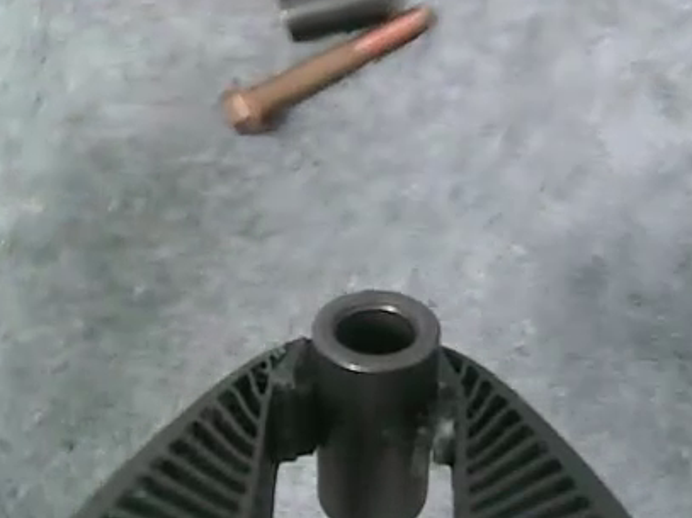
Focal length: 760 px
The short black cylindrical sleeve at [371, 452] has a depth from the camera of 11.9 cm.
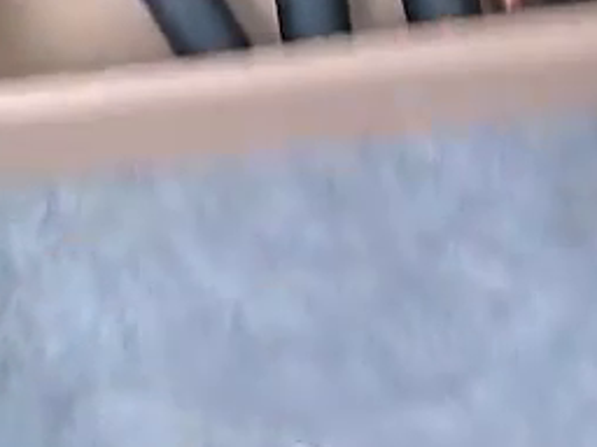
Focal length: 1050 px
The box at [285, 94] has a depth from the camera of 22.5 cm.
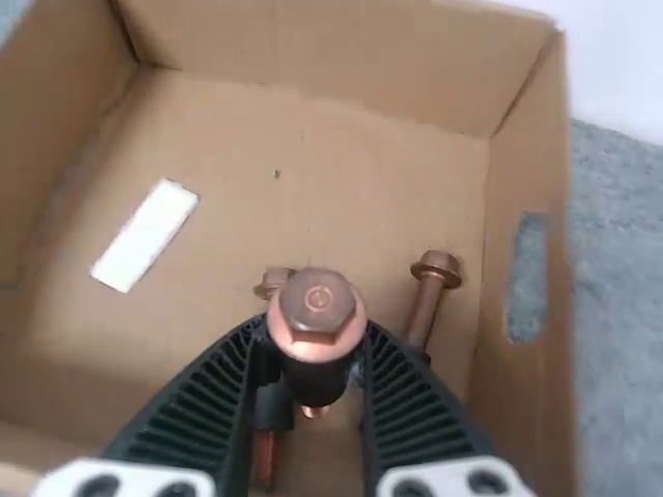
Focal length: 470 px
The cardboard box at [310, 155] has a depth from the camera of 22.4 cm.
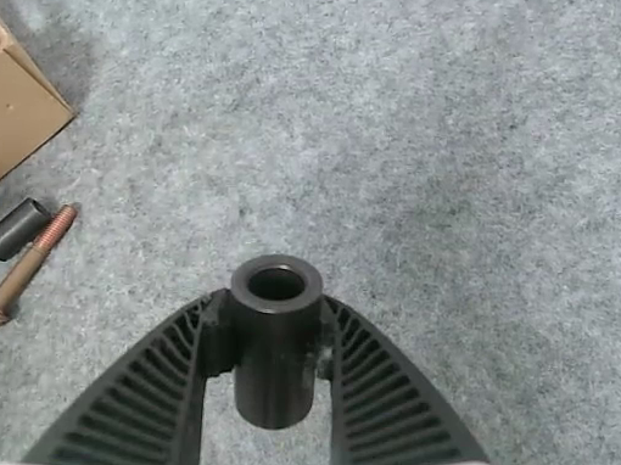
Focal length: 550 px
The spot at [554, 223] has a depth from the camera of 26.2 cm.
